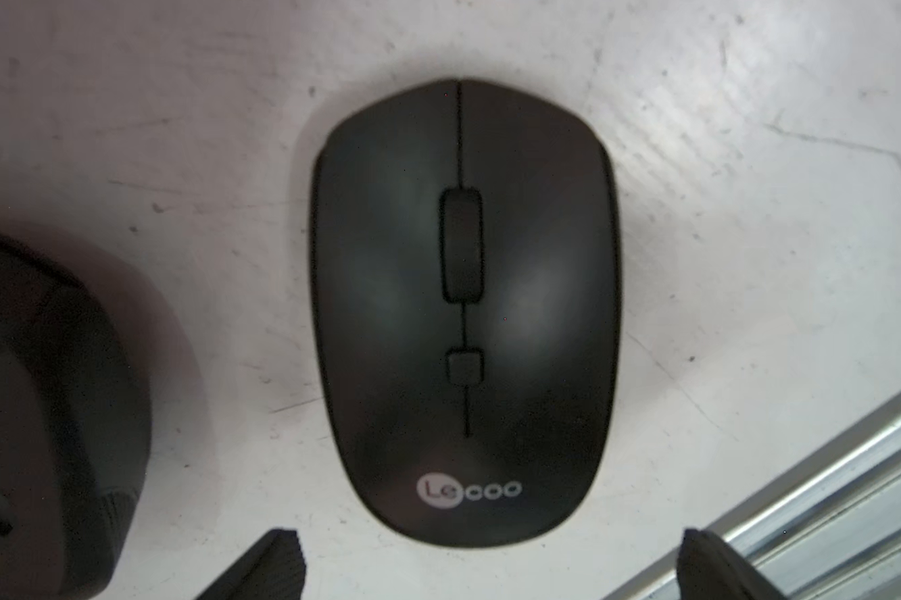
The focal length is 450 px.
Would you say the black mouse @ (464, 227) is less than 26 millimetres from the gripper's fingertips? No
